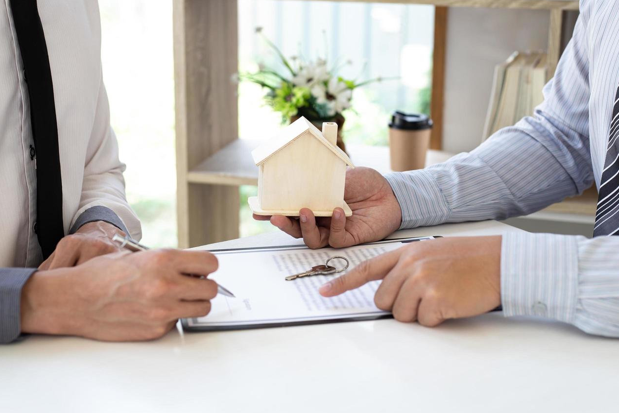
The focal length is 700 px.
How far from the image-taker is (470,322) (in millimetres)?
857

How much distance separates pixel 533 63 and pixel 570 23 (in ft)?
0.73

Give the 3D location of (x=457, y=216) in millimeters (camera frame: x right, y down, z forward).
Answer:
(246, 17, 1169)

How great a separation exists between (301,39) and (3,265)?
7.70 ft

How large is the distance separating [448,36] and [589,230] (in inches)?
31.2

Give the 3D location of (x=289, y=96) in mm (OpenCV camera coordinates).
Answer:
(-61, -333, 2120)

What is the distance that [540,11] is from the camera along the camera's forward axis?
2.18 metres

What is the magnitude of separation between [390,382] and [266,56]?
2754mm

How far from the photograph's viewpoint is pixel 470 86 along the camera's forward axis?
7.58 feet

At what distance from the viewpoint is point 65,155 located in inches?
42.7

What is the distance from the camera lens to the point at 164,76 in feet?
12.0

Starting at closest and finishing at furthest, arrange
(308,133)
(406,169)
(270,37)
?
(308,133) < (406,169) < (270,37)

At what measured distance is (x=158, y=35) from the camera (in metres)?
3.58

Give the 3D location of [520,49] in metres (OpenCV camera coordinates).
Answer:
(0.67, -0.50, 2.23)

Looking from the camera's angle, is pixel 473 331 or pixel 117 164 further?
pixel 117 164

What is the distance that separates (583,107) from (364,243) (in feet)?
1.66

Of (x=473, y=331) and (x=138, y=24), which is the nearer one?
(x=473, y=331)

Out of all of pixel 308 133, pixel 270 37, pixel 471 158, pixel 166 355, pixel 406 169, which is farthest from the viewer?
pixel 270 37

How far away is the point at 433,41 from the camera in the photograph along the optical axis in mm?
2338

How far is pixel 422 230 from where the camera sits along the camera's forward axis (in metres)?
1.14

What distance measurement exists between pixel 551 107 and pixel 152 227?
280 centimetres

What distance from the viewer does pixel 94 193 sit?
3.85 feet

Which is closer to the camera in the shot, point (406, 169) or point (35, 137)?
point (35, 137)
